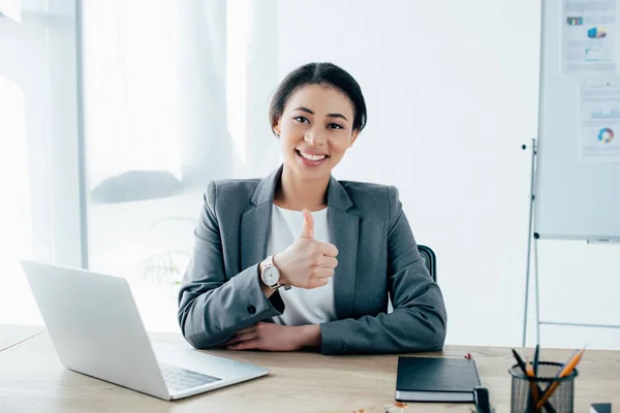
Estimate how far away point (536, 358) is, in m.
1.020
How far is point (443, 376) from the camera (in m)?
1.294
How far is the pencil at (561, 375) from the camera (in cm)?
99.8
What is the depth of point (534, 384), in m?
1.001
